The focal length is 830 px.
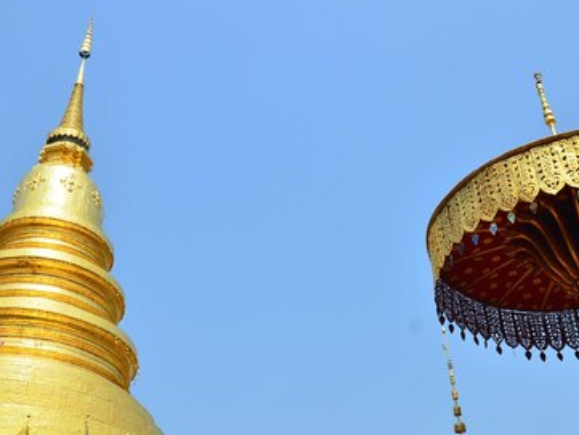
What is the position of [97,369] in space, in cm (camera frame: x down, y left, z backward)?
(304, 384, -1649)

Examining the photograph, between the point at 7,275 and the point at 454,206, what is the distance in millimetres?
12581

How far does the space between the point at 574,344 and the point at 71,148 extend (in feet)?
48.4

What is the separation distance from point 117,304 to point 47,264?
199cm

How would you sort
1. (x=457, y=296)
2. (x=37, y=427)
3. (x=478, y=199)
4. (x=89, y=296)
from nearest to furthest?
(x=478, y=199) < (x=457, y=296) < (x=37, y=427) < (x=89, y=296)

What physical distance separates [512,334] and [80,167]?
14.0 metres

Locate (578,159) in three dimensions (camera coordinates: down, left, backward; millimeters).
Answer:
(-473, -2377, -6869)

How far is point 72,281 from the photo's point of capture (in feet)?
58.7

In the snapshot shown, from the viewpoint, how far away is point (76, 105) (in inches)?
910

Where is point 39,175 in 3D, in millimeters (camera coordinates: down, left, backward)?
(-993, 6014, -20148)

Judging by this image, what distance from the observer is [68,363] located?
52.2 ft

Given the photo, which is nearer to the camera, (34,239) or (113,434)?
(113,434)

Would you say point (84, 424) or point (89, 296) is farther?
point (89, 296)

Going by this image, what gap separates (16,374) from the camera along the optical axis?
14.9 m

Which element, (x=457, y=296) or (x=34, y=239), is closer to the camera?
(x=457, y=296)

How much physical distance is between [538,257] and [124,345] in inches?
459

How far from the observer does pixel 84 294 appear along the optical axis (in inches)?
705

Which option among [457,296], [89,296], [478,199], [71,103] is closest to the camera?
[478,199]

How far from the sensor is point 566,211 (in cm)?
746

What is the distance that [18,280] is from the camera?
17.5m

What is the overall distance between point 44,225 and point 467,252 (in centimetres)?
1232

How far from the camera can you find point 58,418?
1434 centimetres

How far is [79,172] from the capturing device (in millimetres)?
20694
